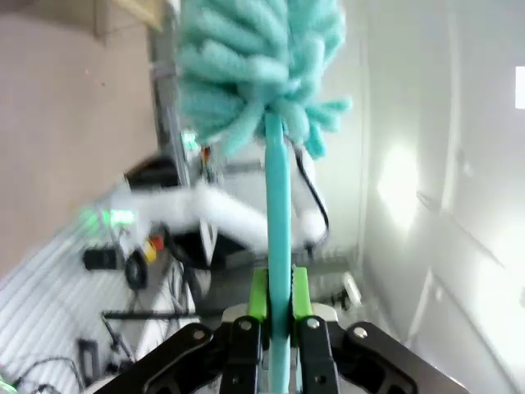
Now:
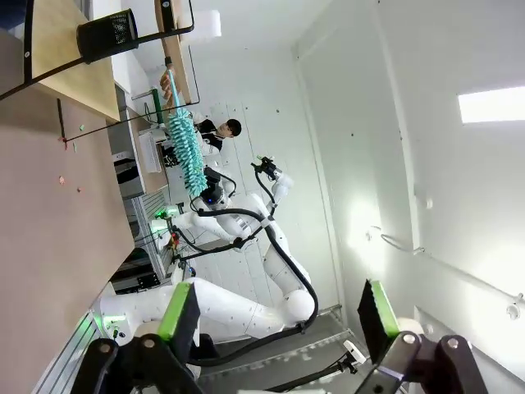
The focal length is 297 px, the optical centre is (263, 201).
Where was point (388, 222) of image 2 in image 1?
[422, 179]
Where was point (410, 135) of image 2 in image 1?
[461, 94]
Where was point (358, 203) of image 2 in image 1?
[396, 154]
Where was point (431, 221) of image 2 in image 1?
[464, 187]
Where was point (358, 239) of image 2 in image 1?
[388, 187]
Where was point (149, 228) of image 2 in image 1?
[181, 140]
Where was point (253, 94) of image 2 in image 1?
hidden
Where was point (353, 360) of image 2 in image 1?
[348, 300]
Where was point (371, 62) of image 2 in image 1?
[433, 13]
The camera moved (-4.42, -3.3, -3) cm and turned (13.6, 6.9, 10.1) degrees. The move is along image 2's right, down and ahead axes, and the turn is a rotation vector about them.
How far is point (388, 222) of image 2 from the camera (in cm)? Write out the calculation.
In image 1: (422, 179)
Lens distortion: too large to triangulate
Estimated depth ≈ 249.7 cm
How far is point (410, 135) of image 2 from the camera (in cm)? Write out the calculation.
In image 1: (461, 94)
Lens distortion: too large to triangulate
Estimated depth ≈ 196.5 cm
